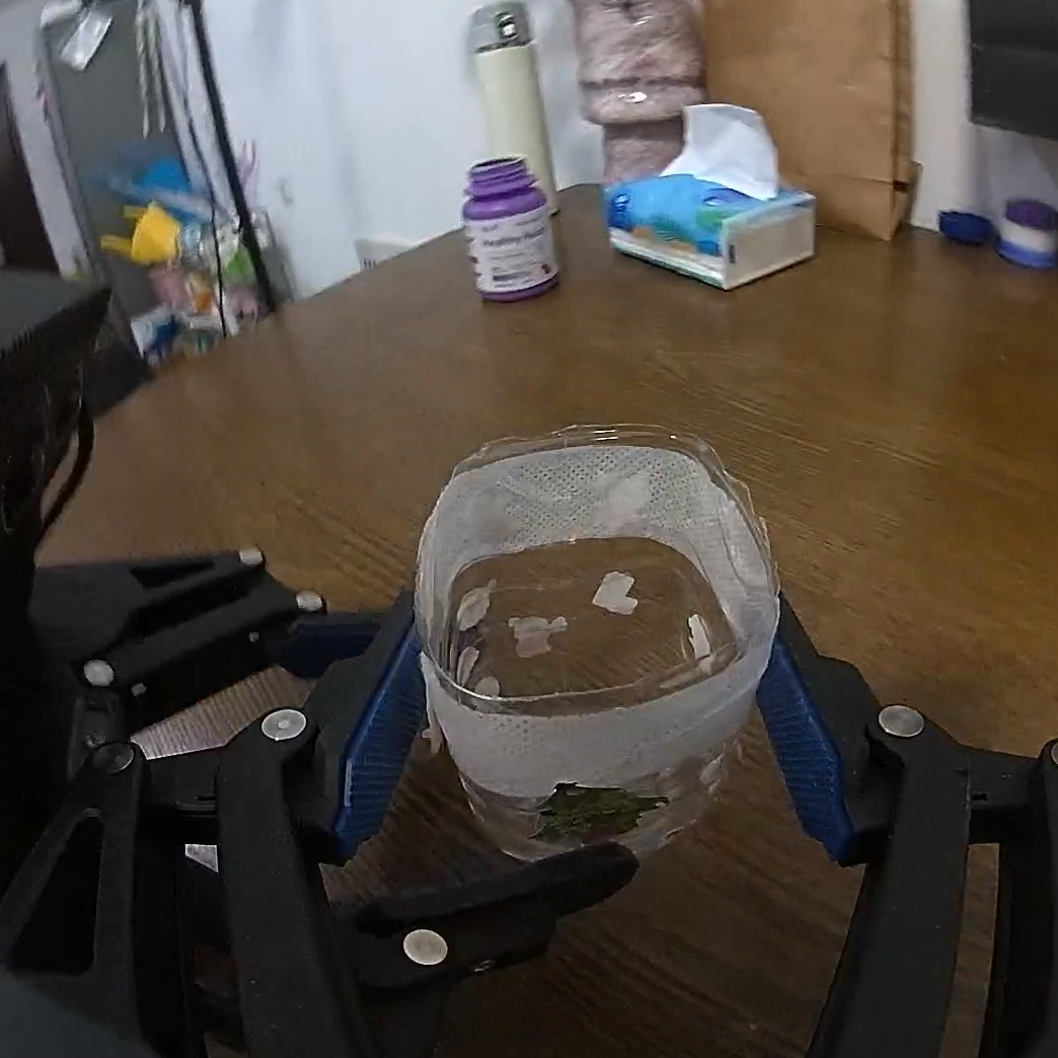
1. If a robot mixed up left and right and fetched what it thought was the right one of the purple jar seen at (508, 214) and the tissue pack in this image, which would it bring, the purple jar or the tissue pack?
the purple jar
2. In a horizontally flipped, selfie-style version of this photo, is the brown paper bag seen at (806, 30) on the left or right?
left
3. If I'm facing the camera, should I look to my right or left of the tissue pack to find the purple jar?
right
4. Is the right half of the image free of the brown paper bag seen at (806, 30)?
no
